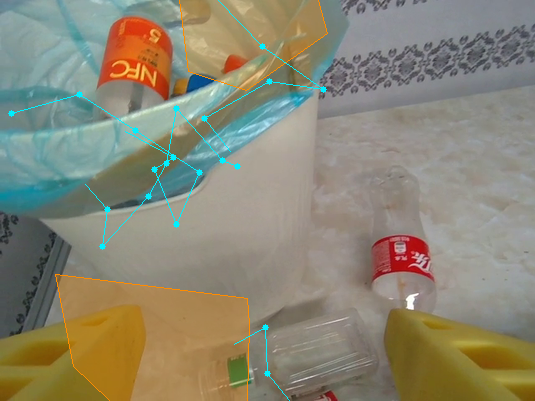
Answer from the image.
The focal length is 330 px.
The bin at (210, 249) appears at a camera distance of 0.214 m.
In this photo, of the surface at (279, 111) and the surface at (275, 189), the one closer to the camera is the surface at (279, 111).
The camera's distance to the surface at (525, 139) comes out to 0.506 m.
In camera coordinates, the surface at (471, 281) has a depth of 0.371 m.
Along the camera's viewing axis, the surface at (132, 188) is 0.147 m out.
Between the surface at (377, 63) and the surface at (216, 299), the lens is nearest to the surface at (216, 299).
